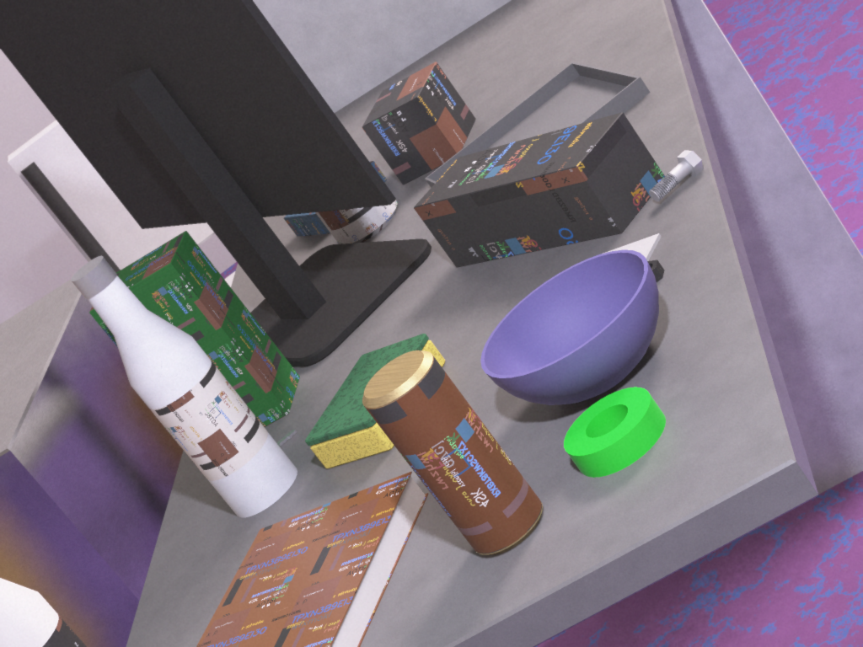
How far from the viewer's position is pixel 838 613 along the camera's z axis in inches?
93.14

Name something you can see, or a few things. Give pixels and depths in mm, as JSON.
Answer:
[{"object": "box", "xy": [541, 192], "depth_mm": 1562}, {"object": "bolt", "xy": [678, 174], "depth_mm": 1538}]

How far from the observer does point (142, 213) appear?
1.975m

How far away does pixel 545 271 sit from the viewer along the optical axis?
61.85 inches

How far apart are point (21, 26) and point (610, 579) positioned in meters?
0.955

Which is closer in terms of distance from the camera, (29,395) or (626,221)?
(626,221)

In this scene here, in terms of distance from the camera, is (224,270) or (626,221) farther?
(224,270)

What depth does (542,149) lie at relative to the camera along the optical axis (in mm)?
1597

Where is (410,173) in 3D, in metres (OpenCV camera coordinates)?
(-0.021, -0.152, 1.975)

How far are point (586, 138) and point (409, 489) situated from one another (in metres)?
0.360

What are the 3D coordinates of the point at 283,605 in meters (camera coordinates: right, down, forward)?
(-0.099, 0.189, 1.309)

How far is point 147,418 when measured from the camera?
3372 mm

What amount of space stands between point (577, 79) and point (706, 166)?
0.391m

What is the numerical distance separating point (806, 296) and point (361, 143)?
64.4 centimetres

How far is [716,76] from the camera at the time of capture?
7.733 ft

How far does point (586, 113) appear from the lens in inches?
71.50

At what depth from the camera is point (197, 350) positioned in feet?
4.892

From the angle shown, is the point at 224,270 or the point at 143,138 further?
the point at 224,270
